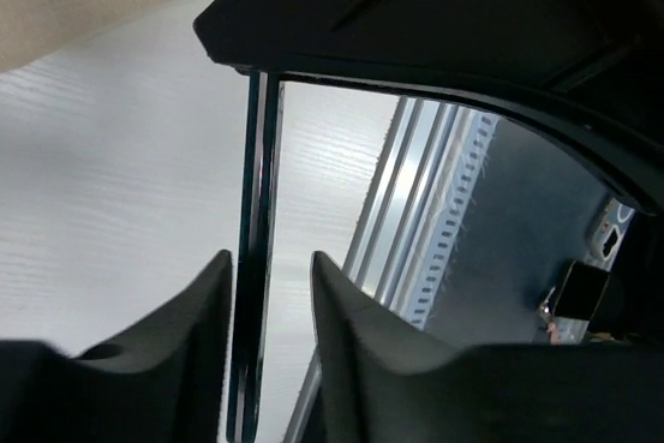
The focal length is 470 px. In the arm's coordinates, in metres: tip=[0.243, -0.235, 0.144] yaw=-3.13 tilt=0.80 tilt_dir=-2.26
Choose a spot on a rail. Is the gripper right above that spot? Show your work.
Rail: at (400, 219)
Spot straight below the gripper: (136, 183)
Gap right in the picture ~ 0.220 m
Gap up in the picture ~ -0.063 m
Picture right, in the arm's axes = (cos(yaw), sin(yaw)) = (cos(-3.13), sin(-3.13)) = (-1.000, -0.012)
Picture up, in the arm's axes = (-sin(yaw), cos(yaw)) = (0.012, -1.000)
Move = gap right * picture right + gap up * picture up = 0.220 * (-1.000, -0.012) + (-0.063) * (0.012, -1.000) = (-0.221, 0.060) m
New position = tip + move = (0.243, -0.235) + (-0.221, 0.060) = (0.022, -0.175) m
Length of the move = sqrt((-0.221)**2 + 0.060**2) = 0.229 m
Lined up (within 0.02 m)? 0.229 >= 0.02, so no
